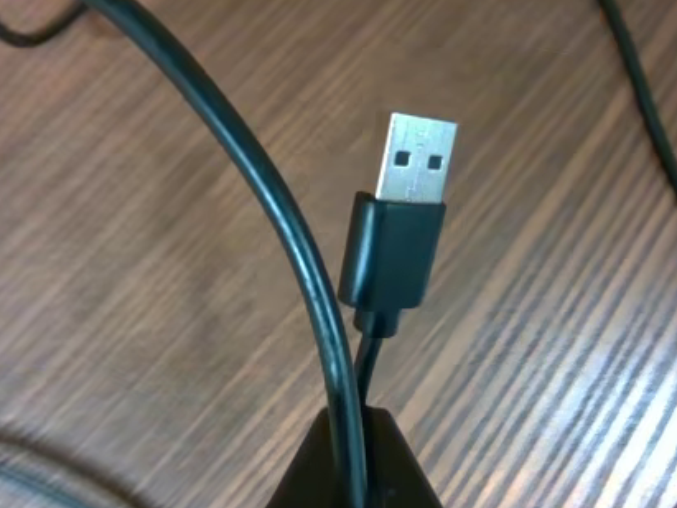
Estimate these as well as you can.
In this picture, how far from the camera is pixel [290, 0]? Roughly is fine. about 17 centimeters
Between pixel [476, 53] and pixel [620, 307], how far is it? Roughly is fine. about 9 centimeters
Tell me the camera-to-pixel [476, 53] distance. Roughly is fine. about 17 centimeters
